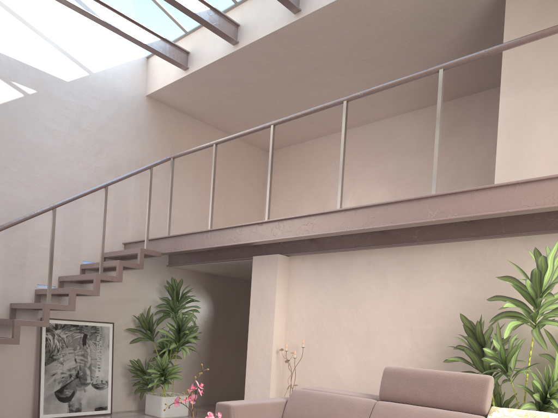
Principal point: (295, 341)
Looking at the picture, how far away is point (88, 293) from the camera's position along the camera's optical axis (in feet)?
17.2

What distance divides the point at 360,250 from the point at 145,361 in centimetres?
330

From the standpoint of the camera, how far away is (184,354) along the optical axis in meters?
6.13

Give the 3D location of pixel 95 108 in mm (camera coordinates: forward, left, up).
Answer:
(6143, 2489, 2899)

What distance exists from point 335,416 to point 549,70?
10.6 ft

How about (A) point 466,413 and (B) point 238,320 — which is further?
(B) point 238,320

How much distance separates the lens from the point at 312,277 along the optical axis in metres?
5.31

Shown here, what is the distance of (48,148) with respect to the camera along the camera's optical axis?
575cm

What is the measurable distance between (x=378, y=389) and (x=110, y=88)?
508 centimetres

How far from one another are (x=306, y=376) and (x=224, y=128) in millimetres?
4428

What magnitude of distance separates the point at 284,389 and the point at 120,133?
157 inches

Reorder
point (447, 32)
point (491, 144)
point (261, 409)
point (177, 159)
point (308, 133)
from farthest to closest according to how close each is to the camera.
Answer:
point (308, 133) → point (177, 159) → point (491, 144) → point (447, 32) → point (261, 409)

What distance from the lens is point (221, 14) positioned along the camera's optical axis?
5.27 metres

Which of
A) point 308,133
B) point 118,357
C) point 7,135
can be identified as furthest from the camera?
point 308,133

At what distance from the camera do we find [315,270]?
528 centimetres

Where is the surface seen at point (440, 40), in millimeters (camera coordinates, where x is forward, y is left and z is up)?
(5058, -1477, 3084)

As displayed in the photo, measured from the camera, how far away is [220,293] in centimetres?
779

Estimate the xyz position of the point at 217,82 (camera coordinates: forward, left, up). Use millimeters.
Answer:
(6185, 984, 3239)

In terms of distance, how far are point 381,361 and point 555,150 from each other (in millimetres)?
2241

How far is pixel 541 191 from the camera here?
317 cm

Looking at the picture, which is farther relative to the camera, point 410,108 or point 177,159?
point 177,159

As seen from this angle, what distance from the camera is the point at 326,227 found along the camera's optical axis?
4.31m

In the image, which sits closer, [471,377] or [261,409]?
[471,377]
